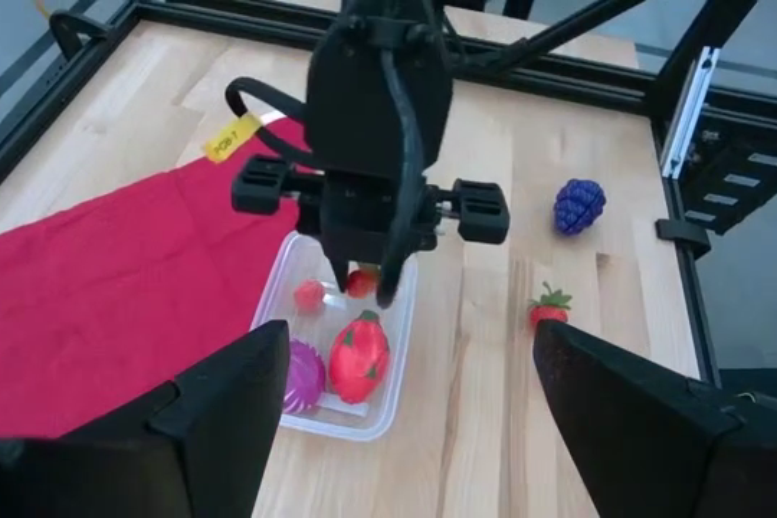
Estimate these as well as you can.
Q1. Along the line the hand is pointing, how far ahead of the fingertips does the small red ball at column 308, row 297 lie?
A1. 29.1 cm

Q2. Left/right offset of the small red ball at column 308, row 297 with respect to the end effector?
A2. 7.0 cm left

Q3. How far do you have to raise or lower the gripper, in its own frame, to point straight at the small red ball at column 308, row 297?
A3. 11.8 cm down

